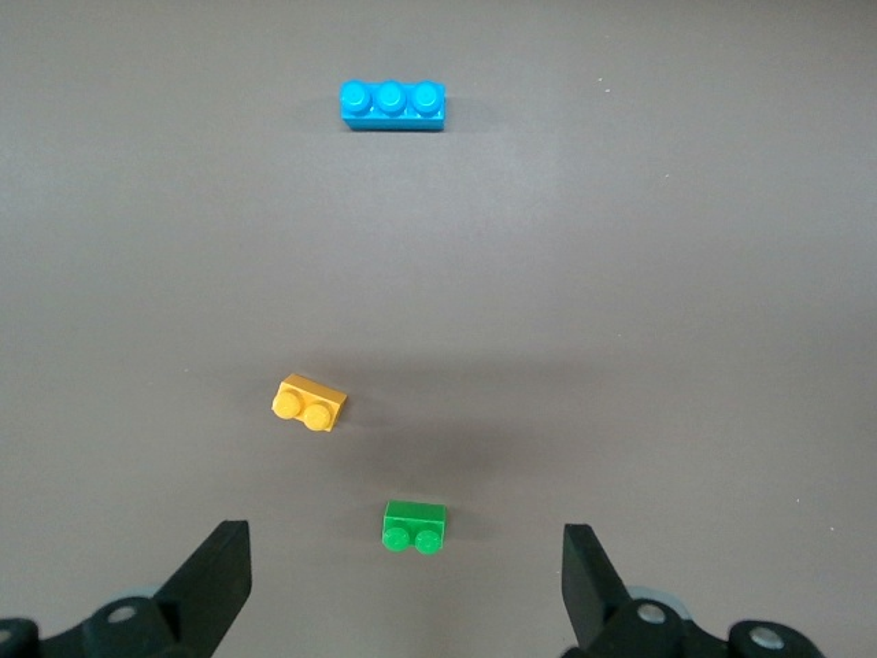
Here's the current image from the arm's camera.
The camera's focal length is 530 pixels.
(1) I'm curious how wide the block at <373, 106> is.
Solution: My estimate is 0.045m.
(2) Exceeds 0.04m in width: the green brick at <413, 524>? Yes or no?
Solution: yes
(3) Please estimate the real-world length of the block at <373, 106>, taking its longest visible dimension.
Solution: Somewhere around 0.093m.
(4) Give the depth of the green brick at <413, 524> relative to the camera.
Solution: Around 0.540m.
